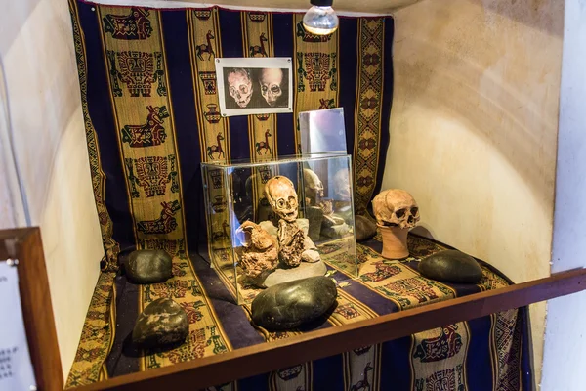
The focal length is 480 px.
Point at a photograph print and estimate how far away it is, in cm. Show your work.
Pixel: (254, 85)
Edge pixels: (218, 85), (291, 87)
Size in pixels = sqrt((291 - 218)^2 + (87 - 85)^2) = 73 px
Physical size ≈ 30.3 cm
Distance from the camera = focal length * physical size / size in pixels = 480 * 30.3 / 73 = 199.2 cm
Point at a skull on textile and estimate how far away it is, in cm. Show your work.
Pixel: (282, 197)
Edge pixels: (273, 177), (291, 222)
Size in pixels = sqrt((291 - 273)^2 + (222 - 177)^2) = 48 px
Physical size ≈ 16.6 cm
Distance from the camera = focal length * physical size / size in pixels = 480 * 16.6 / 48 = 166.0 cm
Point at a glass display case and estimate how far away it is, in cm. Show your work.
Pixel: (279, 220)
Edge pixels: (209, 236), (352, 202)
Size in pixels = sqrt((352 - 209)^2 + (236 - 202)^2) = 147 px
Physical size ≈ 53.0 cm
Distance from the camera = focal length * physical size / size in pixels = 480 * 53.0 / 147 = 173.1 cm
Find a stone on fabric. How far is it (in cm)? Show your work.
Pixel: (293, 303)
Edge pixels: (252, 317), (335, 289)
Size in pixels = sqrt((335 - 252)^2 + (317 - 289)^2) = 88 px
Physical size ≈ 25.6 cm
Distance from the camera = focal length * physical size / size in pixels = 480 * 25.6 / 88 = 139.6 cm
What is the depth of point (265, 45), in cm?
197.3
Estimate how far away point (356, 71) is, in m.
2.14
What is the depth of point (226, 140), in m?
1.99
